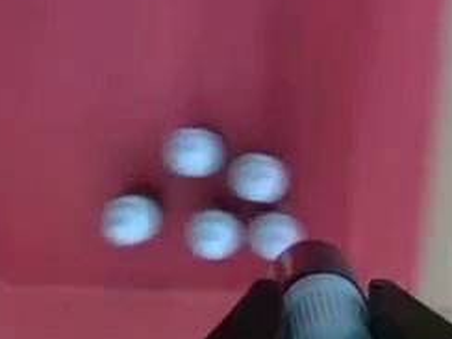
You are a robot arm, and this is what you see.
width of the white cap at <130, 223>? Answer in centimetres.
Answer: 2.2
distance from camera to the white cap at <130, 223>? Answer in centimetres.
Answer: 21.8
